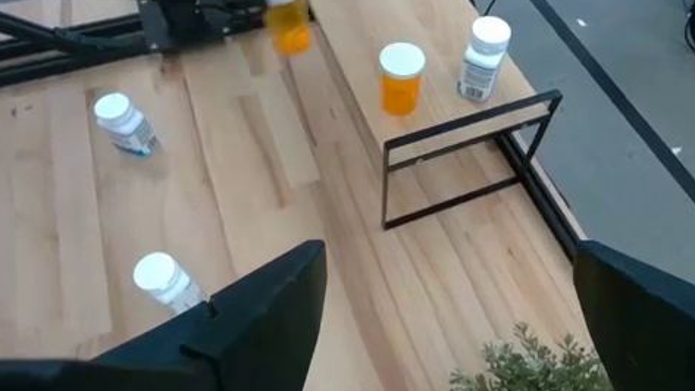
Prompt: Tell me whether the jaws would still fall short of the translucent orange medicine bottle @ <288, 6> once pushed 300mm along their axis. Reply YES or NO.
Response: YES

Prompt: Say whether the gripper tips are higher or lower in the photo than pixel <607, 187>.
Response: lower

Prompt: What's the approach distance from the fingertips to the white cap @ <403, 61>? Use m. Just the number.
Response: 0.386

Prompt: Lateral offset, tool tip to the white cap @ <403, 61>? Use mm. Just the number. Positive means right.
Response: -19

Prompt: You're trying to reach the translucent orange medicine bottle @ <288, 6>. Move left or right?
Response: left

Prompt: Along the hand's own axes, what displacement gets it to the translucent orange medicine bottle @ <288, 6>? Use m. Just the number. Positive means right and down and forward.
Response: (-0.127, -0.047, 0.384)

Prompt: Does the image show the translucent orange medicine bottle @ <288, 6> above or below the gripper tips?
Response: above

